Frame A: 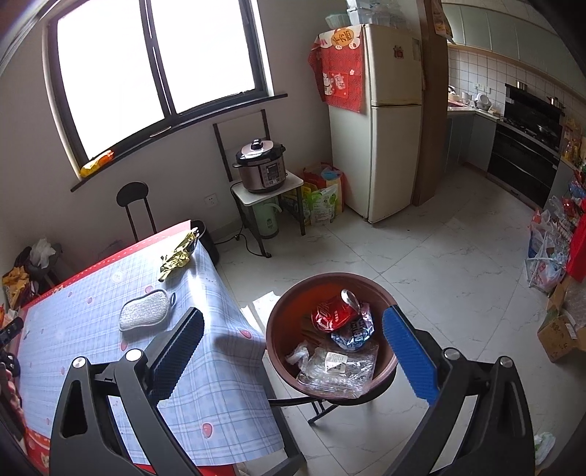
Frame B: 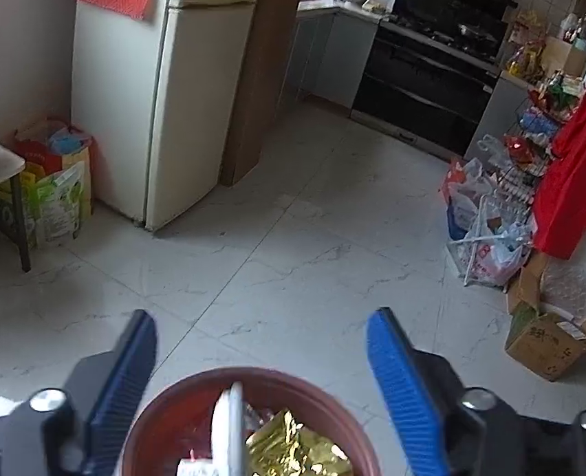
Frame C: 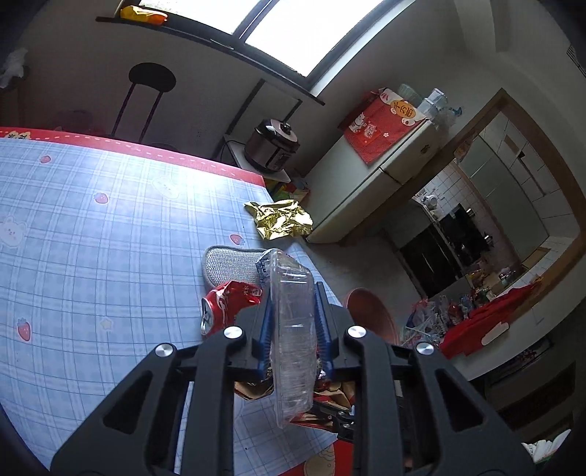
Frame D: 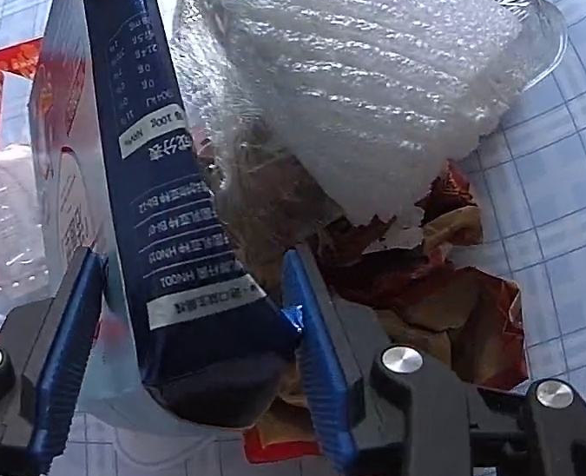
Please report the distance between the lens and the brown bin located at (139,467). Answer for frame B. Maybe 342 millimeters.
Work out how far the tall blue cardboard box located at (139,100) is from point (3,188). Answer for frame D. Just about 146 millimeters.
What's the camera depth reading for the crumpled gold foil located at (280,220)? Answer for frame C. Roughly 504 millimeters.
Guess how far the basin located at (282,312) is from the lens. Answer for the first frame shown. Close to 436 millimeters.
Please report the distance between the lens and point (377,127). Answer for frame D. That's 124 millimeters.
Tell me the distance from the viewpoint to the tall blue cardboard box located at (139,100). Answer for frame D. It's roughly 97 millimeters from the lens.
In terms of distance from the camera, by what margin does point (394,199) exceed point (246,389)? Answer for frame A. I'd say 1228 millimeters.
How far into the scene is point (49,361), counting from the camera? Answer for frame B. It's roughly 1051 millimeters from the lens.
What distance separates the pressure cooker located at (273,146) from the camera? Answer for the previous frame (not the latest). I'd estimate 1150 millimeters.
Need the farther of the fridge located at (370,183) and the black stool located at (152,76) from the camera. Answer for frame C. The fridge is more distant.
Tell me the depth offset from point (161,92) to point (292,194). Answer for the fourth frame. 86 millimeters more distance.
